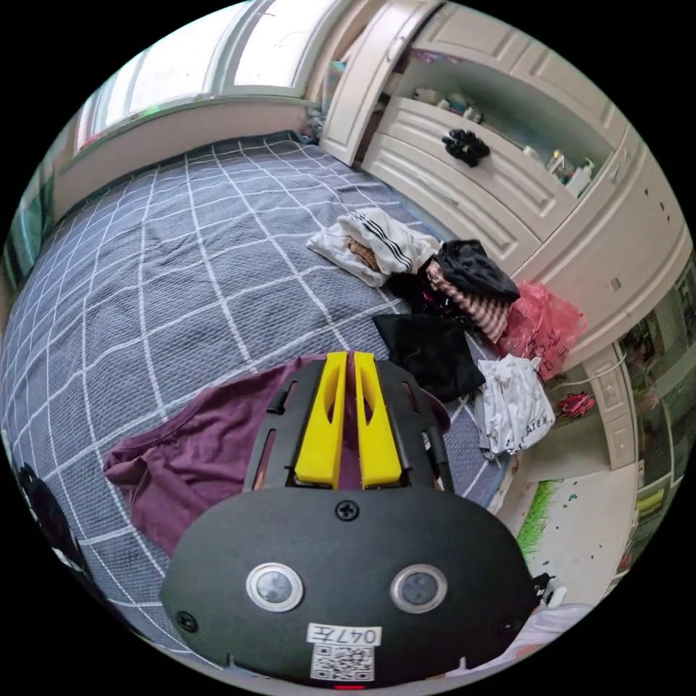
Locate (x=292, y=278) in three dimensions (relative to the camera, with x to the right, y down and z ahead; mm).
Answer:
(-138, -177, 448)

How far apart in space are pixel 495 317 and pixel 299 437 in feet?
2.102

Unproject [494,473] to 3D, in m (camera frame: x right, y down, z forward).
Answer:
(0.372, 0.309, 0.394)

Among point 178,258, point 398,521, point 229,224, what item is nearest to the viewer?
point 398,521

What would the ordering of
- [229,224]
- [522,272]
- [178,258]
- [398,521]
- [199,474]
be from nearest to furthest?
1. [398,521]
2. [199,474]
3. [178,258]
4. [229,224]
5. [522,272]

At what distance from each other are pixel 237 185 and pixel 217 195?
0.362ft

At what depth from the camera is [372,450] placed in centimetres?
7.0

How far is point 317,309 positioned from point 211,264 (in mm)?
295

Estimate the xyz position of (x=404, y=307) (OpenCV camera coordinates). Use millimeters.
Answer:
(142, -123, 521)

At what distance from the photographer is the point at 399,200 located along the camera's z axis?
0.821 m

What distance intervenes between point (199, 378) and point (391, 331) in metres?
0.383

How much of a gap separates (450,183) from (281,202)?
0.685 meters

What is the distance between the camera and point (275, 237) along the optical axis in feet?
1.592

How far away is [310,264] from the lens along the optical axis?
471mm

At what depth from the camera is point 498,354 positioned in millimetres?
555

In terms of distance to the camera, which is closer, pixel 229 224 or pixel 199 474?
pixel 199 474

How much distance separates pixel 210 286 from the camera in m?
0.373

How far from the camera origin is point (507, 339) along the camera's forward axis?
0.537 meters

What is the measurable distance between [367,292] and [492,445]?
49.7cm

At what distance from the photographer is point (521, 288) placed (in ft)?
1.730

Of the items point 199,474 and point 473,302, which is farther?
point 473,302

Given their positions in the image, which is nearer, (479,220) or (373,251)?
(373,251)

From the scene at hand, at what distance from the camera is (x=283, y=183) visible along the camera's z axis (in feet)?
2.100
